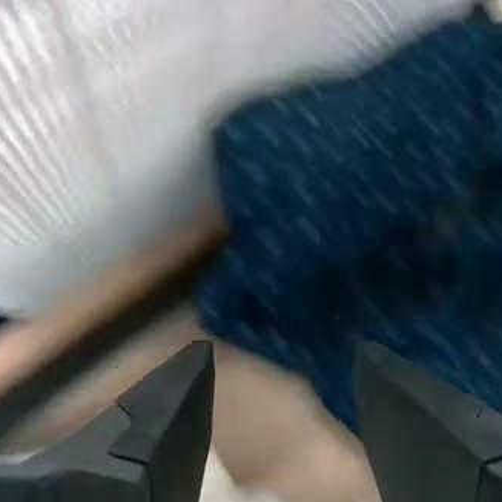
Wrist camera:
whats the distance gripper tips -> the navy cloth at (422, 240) 166 mm.
